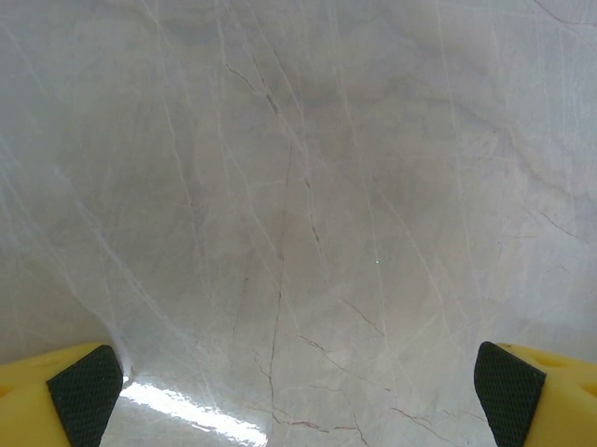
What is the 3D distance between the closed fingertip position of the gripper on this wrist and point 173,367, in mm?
35

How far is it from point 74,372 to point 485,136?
0.458 ft

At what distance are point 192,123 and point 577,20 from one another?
0.482ft

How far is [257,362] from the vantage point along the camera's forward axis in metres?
0.111

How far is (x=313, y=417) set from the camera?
123 mm

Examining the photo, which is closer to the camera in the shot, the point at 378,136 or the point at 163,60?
the point at 163,60

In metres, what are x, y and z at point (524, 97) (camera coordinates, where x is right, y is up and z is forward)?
(0.084, 0.047, 0.132)

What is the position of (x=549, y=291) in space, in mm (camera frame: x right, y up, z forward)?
(114, -29, 161)

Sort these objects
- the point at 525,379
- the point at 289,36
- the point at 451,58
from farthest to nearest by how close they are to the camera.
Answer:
the point at 451,58, the point at 289,36, the point at 525,379

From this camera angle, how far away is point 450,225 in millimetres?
130

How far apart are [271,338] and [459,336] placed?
3.13 inches

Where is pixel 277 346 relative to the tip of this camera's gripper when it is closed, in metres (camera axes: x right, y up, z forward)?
(-0.006, -0.002, 0.019)

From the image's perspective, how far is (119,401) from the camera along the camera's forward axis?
0.317 feet

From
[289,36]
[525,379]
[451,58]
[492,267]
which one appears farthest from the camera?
[492,267]

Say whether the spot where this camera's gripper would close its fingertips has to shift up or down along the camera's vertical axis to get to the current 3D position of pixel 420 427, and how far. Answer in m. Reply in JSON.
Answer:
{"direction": "down", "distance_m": 0.046}

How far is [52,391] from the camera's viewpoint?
0.069 metres

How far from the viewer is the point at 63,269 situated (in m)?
0.085

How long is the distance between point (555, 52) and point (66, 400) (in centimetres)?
18.4

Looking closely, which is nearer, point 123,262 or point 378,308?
point 123,262

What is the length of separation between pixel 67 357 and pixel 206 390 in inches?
1.60

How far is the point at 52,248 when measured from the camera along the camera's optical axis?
3.30 inches

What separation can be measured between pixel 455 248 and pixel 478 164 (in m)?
0.031

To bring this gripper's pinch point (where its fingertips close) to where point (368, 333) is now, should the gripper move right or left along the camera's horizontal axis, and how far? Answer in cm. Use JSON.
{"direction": "right", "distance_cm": 2.5}

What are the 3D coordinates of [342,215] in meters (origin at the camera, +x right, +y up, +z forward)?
(0.015, 0.003, 0.112)

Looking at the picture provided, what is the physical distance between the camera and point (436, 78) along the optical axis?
0.116 meters

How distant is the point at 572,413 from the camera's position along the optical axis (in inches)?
2.45

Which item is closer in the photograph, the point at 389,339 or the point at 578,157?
the point at 389,339
